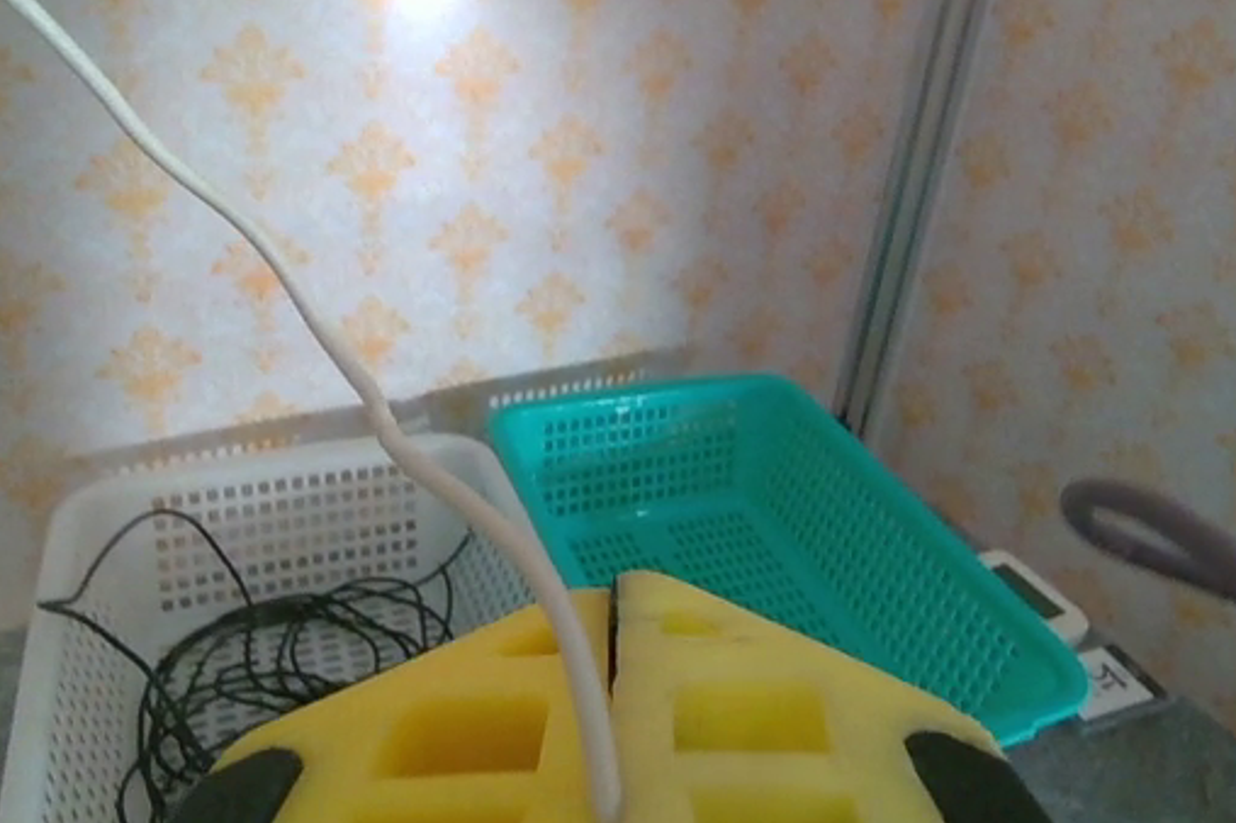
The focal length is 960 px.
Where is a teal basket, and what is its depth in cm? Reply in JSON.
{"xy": [723, 485], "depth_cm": 79.5}
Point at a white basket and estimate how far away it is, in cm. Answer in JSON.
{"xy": [307, 517], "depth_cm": 62.9}
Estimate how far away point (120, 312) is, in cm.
58.0
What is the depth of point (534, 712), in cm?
7.2
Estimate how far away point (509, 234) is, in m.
0.70
